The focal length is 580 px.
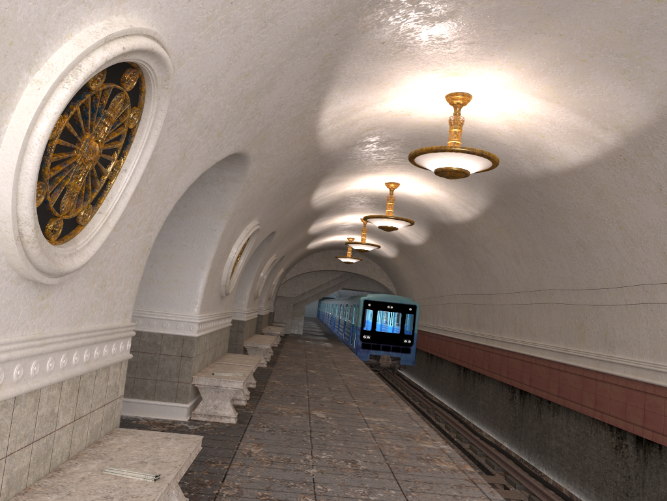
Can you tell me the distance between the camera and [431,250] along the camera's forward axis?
52.6 ft

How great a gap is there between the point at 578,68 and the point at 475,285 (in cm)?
910

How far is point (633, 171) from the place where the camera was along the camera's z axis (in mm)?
6311

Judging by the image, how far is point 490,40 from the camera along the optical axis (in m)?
5.18

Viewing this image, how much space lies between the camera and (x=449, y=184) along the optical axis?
10389 mm

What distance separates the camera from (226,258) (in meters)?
7.85

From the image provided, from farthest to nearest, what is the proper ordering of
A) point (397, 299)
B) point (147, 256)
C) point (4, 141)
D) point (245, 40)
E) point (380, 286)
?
point (380, 286)
point (397, 299)
point (147, 256)
point (245, 40)
point (4, 141)

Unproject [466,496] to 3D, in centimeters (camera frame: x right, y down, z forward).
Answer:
(115, 212, 497)

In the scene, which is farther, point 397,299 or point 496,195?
point 397,299

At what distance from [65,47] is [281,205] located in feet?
24.4

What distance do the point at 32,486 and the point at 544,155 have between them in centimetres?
665

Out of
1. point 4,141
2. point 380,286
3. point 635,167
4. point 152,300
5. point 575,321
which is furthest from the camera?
point 380,286

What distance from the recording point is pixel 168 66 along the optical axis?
107 inches

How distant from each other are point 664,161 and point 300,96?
12.1 ft

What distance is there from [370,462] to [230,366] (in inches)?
121

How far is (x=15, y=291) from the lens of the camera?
2.40 metres

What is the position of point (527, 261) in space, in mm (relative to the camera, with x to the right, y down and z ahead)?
(3511, 206, 10431)

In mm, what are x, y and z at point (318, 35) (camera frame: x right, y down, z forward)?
(-112, -1567, 4217)

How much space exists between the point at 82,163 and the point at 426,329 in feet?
59.2

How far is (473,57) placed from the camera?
5.55 meters

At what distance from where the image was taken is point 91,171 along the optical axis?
108 inches

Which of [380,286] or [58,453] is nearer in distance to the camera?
[58,453]
